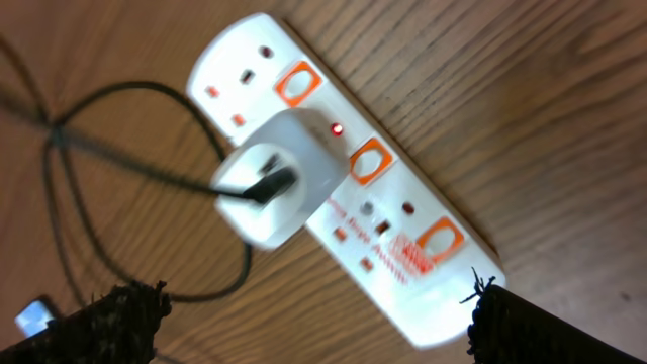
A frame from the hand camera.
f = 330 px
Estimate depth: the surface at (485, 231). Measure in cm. 18
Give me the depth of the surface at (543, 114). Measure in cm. 16
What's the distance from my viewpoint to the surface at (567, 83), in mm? 151
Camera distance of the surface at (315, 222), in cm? 19
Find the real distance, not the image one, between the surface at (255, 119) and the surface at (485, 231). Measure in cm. 14
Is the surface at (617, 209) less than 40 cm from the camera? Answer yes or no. Yes.
